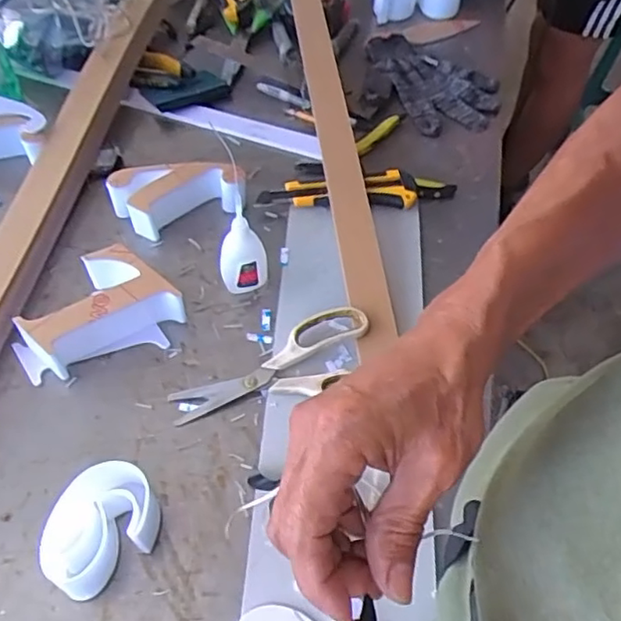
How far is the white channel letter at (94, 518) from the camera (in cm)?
46.0
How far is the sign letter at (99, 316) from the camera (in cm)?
56.5
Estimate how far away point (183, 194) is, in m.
0.627
